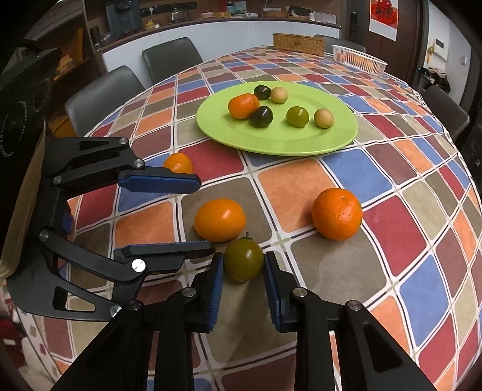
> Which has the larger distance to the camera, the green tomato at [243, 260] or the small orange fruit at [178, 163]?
small orange fruit
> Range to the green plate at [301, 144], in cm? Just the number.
18
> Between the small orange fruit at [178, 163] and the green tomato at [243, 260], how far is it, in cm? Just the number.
11
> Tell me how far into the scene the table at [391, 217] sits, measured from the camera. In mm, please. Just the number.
139
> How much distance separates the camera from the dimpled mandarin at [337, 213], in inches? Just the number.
4
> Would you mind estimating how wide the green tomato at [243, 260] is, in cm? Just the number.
3
